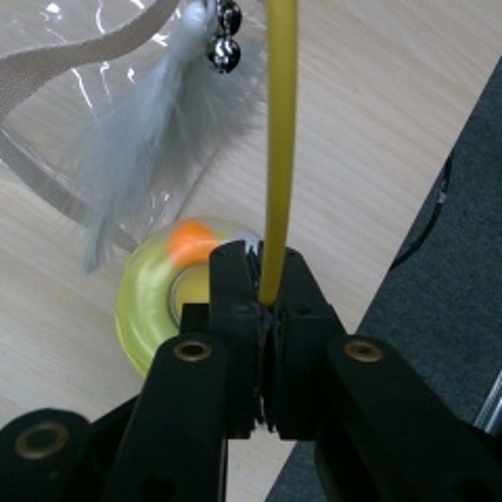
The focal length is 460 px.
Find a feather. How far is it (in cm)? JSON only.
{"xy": [185, 111], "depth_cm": 32.0}
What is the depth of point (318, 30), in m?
0.345
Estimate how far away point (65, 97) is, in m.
0.319
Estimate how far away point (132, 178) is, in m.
0.315
